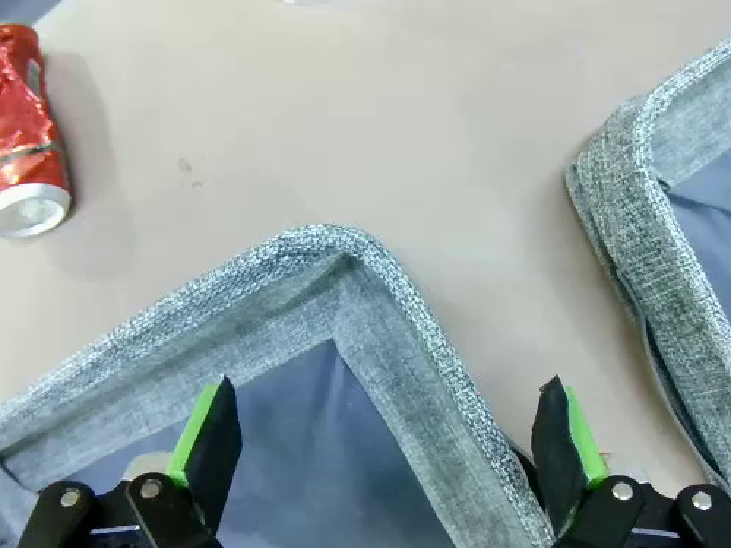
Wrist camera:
Need depth of the spot at (373, 351) from the camera. In millimetres, please.

224

Need depth of the crushed red can at (16, 135) from the camera. In millimetres, please.

232

Need depth of the spot at (260, 113) from the camera. In millimetres, please.

256

